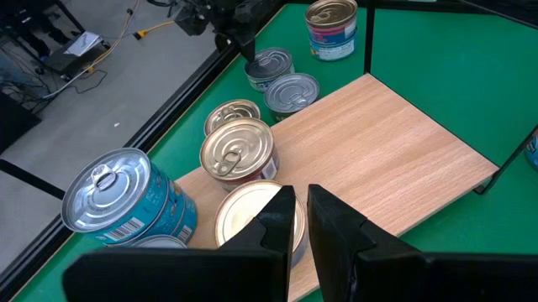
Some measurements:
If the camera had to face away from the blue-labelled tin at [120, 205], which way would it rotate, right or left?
Right

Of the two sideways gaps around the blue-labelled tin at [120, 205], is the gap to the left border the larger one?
No

